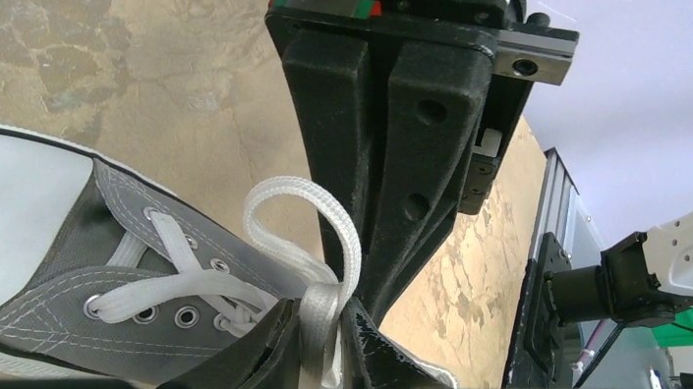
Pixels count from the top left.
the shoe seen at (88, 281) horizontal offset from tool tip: 7.9 centimetres left
